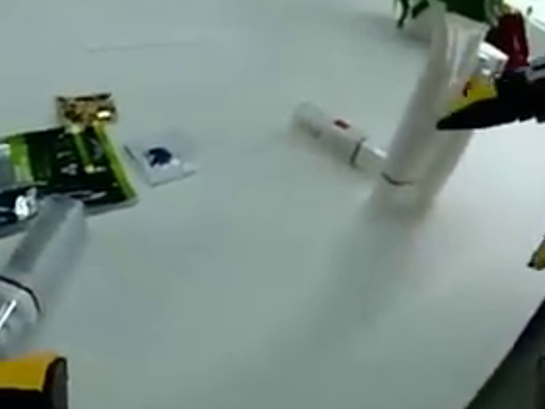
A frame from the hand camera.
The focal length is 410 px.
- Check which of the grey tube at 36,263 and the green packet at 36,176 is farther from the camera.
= green packet
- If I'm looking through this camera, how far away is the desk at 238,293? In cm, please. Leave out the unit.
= 27.3
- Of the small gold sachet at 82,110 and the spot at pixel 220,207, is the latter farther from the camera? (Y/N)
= N.
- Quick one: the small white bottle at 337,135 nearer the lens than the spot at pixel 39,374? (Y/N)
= N.
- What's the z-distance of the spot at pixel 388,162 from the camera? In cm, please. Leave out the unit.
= 35.7
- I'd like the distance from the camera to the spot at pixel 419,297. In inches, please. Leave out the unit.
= 11.9
